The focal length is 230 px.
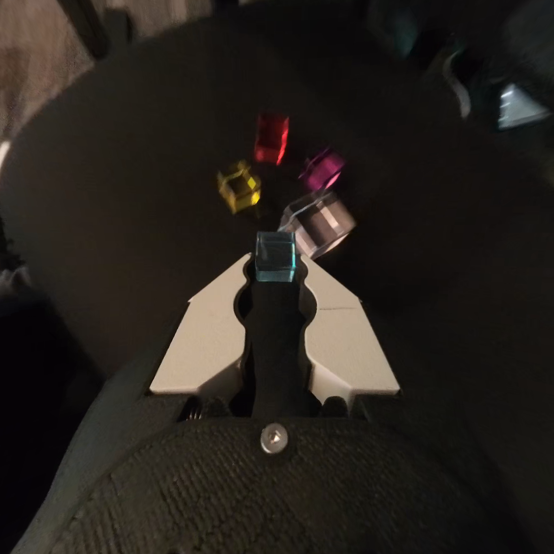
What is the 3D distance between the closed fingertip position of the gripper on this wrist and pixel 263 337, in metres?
0.068

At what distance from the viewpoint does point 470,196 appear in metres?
0.231

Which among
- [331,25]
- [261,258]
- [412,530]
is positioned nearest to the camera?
[412,530]

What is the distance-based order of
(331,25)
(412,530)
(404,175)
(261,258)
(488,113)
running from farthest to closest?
(488,113)
(331,25)
(404,175)
(261,258)
(412,530)

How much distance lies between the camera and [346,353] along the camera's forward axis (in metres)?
0.073

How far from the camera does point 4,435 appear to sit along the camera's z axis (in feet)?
1.125

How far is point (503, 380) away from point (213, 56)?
14.88 inches

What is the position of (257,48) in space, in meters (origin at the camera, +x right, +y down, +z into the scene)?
(-0.020, -0.231, 0.235)

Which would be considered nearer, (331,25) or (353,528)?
(353,528)

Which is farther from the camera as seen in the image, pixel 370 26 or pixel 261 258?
pixel 370 26

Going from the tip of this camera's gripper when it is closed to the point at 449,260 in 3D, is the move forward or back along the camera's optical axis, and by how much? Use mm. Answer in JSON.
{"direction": "forward", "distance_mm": 54}

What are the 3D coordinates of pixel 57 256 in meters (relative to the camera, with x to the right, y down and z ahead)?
(-0.178, -0.016, 0.188)

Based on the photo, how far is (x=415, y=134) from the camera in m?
0.248

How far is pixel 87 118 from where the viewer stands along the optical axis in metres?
0.199

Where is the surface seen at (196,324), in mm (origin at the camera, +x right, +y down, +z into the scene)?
(-29, 17, 85)

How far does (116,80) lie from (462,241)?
13.52 inches

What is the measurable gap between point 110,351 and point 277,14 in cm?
36.7

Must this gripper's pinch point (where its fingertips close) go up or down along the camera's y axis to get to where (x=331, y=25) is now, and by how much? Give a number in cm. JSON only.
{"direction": "up", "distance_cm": 26.9}

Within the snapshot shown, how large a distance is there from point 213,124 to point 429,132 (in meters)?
0.228

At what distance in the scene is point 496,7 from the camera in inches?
8.87

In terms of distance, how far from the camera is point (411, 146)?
0.797ft

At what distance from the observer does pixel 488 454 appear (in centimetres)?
16.6

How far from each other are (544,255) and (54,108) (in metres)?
0.455

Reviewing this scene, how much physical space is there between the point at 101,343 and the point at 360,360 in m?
0.199

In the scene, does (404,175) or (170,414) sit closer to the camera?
(170,414)

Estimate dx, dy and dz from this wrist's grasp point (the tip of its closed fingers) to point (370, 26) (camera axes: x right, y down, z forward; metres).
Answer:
(0.110, -0.280, 0.120)

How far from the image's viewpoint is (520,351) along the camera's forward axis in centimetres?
18.6
